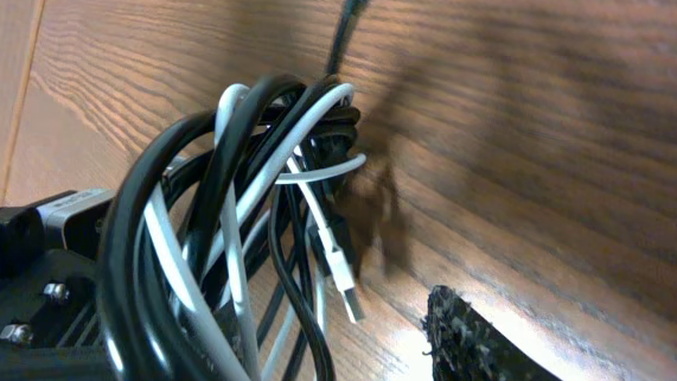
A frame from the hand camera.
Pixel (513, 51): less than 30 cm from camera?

Yes

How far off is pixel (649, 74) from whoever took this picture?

10.9 cm

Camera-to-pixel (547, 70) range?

12.5 cm

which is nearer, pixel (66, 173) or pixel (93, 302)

Pixel (93, 302)

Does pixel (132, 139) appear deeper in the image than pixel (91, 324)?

Yes

